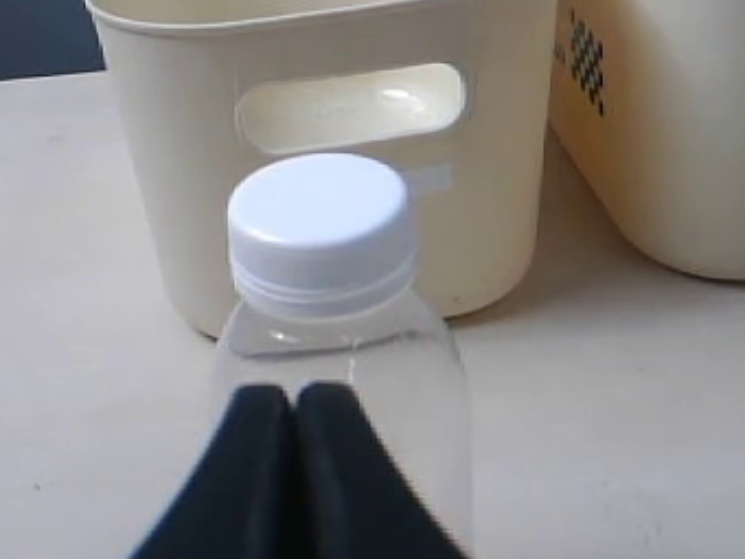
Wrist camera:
Point to the bottle.
325,242
